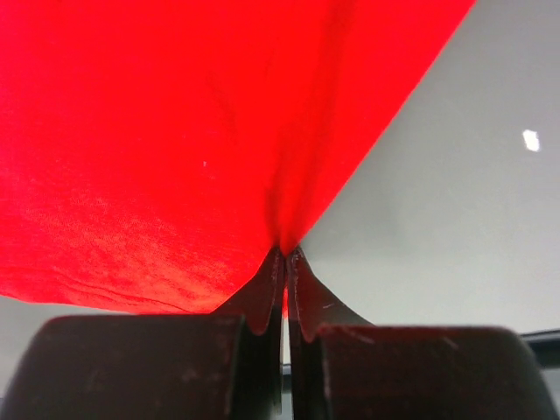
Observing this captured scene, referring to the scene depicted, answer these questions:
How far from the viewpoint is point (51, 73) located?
98 millimetres

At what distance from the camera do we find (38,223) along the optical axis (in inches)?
5.62

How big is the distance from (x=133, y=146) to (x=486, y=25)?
10.8 centimetres

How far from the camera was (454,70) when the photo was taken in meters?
0.09

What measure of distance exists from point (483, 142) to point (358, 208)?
4.6 cm

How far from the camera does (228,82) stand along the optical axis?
0.322ft

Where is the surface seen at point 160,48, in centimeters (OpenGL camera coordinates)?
(-3.4, 4.4, -9.2)

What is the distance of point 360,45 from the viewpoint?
8.9 centimetres

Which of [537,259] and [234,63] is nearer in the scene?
[234,63]

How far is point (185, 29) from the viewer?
0.291 ft

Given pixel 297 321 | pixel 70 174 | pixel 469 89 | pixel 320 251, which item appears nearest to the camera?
pixel 297 321

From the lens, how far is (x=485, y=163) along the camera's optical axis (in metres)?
0.11

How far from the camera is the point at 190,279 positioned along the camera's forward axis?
0.16m

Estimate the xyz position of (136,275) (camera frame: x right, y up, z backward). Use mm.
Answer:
(-71, -31, -162)

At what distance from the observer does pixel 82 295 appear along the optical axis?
17.8 centimetres

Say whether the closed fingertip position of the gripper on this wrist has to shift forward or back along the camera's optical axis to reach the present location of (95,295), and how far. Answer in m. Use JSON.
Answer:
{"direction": "forward", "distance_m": 0.028}

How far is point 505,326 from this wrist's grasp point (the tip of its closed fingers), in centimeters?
12.6

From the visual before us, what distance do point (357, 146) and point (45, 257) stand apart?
150mm

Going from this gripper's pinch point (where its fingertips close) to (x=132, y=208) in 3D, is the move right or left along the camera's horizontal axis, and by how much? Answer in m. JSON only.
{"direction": "left", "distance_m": 0.060}

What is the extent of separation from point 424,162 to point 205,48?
76 millimetres

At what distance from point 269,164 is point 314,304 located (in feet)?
0.17

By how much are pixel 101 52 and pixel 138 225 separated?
68 mm

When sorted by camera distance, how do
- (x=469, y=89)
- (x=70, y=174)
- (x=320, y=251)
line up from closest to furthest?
(x=469, y=89), (x=70, y=174), (x=320, y=251)

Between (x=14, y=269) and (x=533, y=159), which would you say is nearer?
(x=533, y=159)

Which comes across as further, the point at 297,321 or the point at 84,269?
the point at 84,269

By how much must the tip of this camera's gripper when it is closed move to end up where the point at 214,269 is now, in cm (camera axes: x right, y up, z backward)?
(-3.2, -0.8, -0.5)

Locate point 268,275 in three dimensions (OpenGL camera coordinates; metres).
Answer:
(-0.005, -0.021, -0.110)
